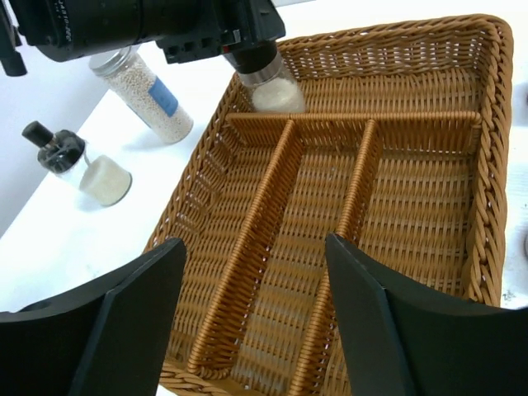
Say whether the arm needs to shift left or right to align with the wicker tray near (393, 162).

Right.

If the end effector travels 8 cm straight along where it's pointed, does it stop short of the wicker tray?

Yes.

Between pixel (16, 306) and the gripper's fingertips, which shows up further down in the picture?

Pixel (16, 306).

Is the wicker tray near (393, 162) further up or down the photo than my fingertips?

Up.

